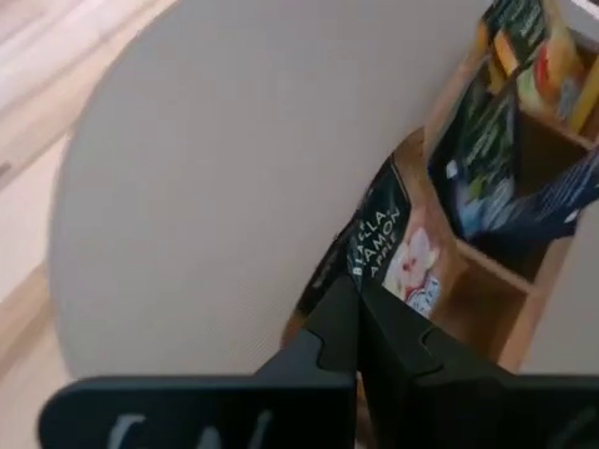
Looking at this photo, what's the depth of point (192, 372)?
7.1 in.

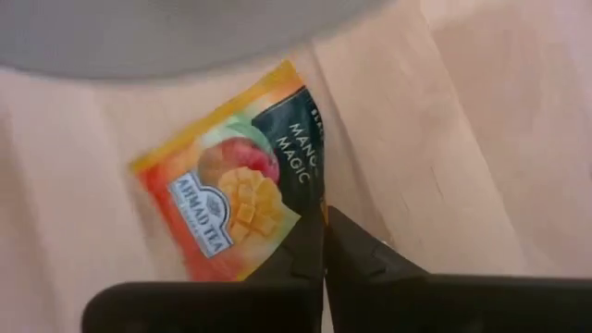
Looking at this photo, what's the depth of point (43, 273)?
5.1 in.

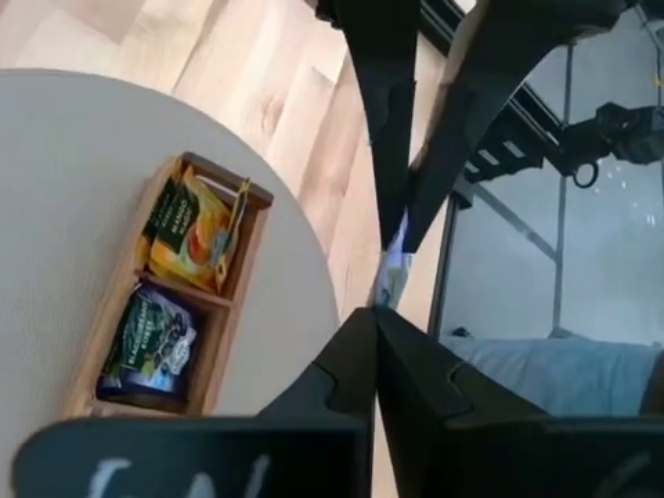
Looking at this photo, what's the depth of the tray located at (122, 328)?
9.9 in.

